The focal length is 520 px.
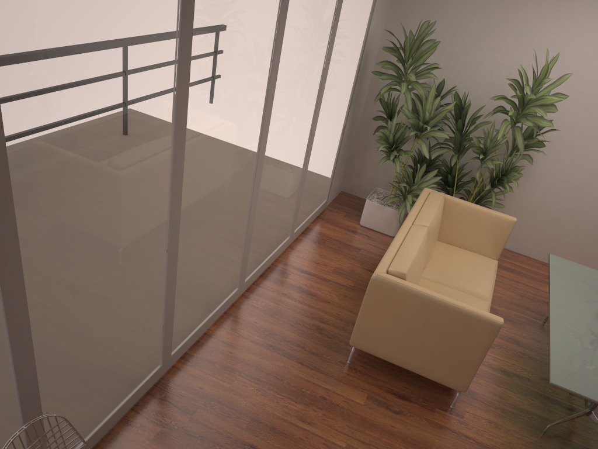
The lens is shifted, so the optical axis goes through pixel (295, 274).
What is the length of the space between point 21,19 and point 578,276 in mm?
4386

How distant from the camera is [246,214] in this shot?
3.69 meters

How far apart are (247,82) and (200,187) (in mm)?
665

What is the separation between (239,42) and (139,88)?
2.70 feet

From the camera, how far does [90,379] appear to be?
8.43ft

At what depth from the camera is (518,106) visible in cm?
462

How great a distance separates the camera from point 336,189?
6002 mm

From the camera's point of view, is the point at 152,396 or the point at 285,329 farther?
the point at 285,329

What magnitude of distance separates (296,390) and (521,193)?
355 centimetres

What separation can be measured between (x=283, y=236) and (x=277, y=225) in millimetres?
289

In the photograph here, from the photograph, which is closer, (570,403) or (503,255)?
(570,403)

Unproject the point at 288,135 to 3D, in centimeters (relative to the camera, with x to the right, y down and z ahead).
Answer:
(-5, -105, 388)

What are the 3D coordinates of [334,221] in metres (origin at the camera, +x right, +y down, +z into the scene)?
(0.43, -0.57, 5.61)

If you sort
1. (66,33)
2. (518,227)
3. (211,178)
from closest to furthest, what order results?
(66,33), (211,178), (518,227)

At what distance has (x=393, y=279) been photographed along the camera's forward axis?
336cm

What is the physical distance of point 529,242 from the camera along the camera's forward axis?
571cm

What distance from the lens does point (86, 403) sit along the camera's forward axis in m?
2.62

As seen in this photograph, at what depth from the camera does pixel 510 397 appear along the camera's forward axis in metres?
3.82

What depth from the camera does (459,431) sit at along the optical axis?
3.46 metres

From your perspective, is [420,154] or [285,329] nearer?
[285,329]

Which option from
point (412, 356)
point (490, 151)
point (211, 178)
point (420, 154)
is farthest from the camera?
point (420, 154)

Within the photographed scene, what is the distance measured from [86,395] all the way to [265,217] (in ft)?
6.55

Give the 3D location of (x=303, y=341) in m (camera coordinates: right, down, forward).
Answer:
(0.06, 0.50, 3.91)
